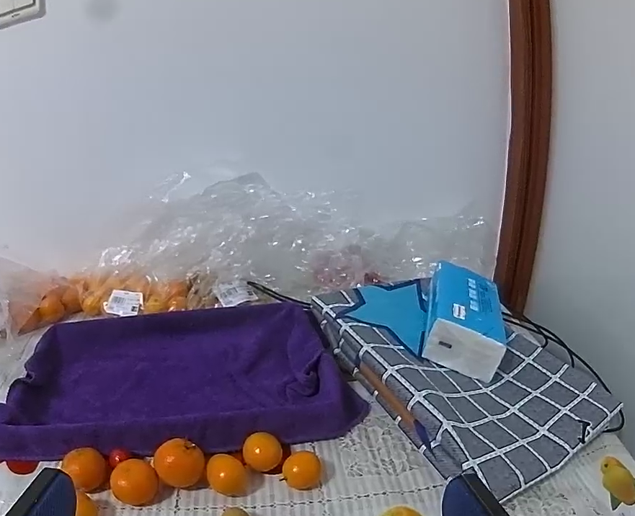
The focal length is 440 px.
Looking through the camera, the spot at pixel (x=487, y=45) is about 659 mm away.
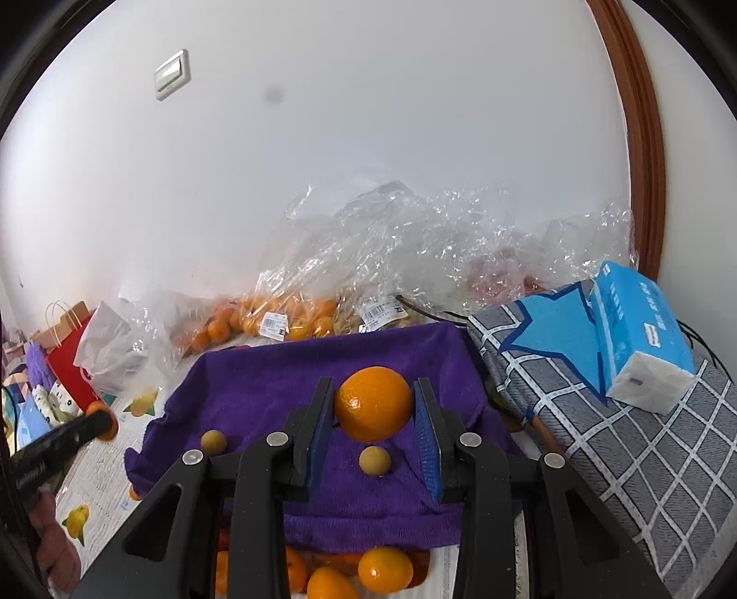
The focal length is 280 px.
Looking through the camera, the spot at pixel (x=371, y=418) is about 103 mm away.
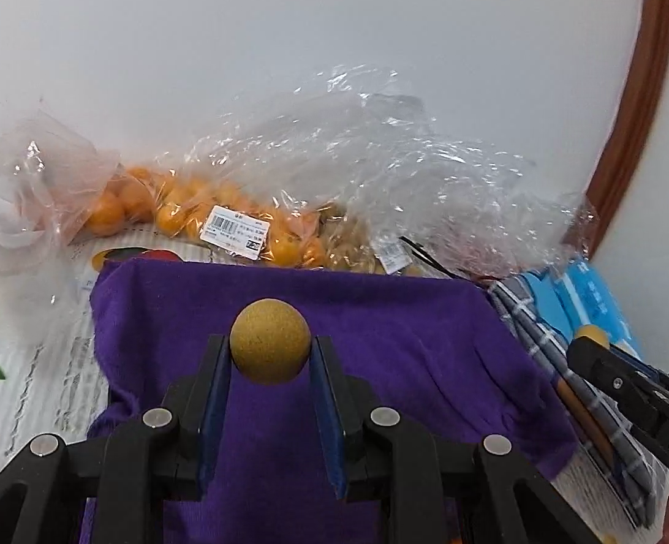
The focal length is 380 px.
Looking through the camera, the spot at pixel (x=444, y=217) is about 455 mm away.
